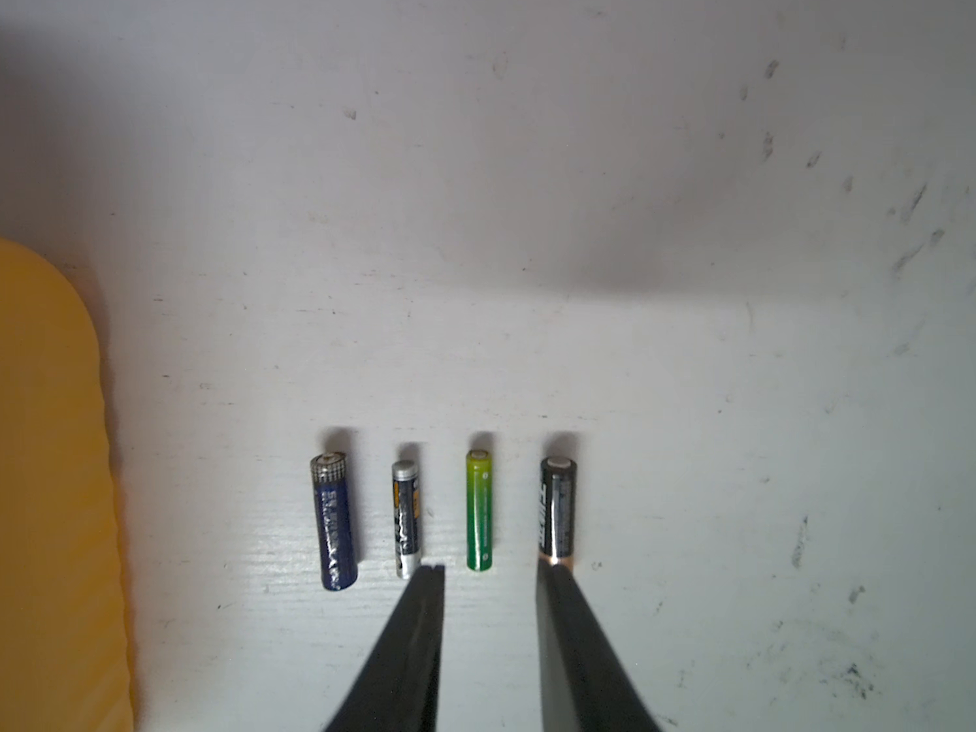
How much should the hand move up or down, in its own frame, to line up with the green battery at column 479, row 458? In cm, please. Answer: Down 2.3 centimetres
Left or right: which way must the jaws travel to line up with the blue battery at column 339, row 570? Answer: Left
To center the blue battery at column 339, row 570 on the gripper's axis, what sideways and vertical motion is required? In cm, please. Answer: Left 5.5 centimetres, down 5.8 centimetres
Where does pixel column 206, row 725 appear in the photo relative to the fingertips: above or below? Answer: Below
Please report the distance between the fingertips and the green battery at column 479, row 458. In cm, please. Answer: 7.0 centimetres
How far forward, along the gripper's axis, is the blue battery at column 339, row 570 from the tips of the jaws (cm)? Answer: 4.8 centimetres
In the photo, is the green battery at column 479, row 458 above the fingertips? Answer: Yes
